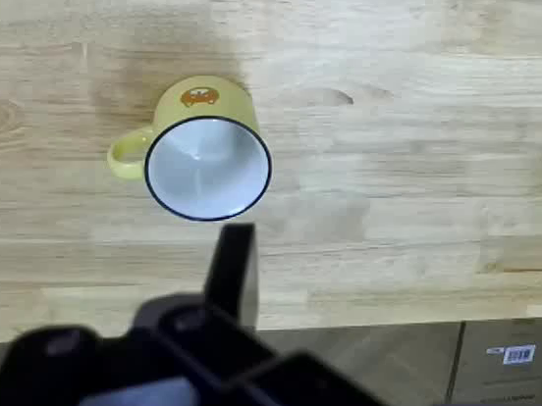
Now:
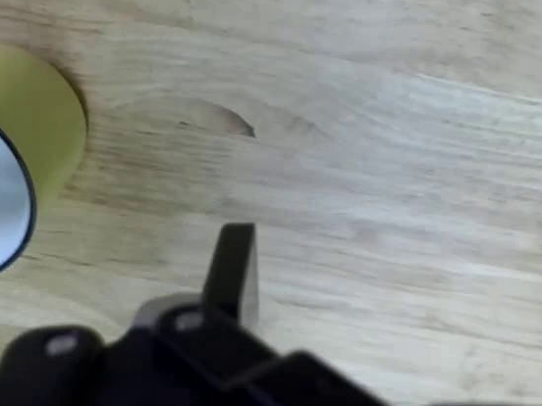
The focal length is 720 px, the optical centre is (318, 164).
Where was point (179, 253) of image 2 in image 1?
[308, 179]
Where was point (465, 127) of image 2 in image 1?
[473, 78]
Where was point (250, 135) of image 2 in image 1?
[351, 103]
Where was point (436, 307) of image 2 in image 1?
[461, 183]
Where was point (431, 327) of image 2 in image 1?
[459, 195]
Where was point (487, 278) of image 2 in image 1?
[489, 160]
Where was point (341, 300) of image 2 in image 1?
[406, 189]
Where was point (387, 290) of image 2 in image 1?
[432, 178]
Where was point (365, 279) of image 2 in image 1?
[420, 174]
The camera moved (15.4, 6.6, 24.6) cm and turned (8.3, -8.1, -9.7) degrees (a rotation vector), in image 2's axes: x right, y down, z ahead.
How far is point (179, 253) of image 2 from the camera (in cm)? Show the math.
Same point in image 1: (308, 179)
Lens distortion: small
With the camera's turn undone = (308, 179) rotated by (-8.3, 8.1, 9.7) degrees = (399, 291)
Disparity in x = 399 - 179 = 220 px
Pixels from centre = 399 - 318 = 81 px
Depth = (focal length × move right - pixels from centre × move ahead) / disparity = (720 × 15.4 - 81 × 24.6) / 220 = (11088 - 1992.6) / 220 = 9095.4 / 220 = 41.3 cm
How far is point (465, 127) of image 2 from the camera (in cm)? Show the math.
Same point in image 1: (473, 78)
Lens distortion: small
With the camera's turn undone = (473, 78) rotated by (-8.3, 8.1, 9.7) degrees = (586, 218)
Disparity in x = 586 - 465 = 121 px
Pixels from centre = 586 - 318 = 268 px
Depth = (focal length × move right - pixels from centre × move ahead) / disparity = (720 × 15.4 - 268 × 24.6) / 121 = (11088 - 6592.8) / 121 = 4495.2 / 121 = 37.2 cm
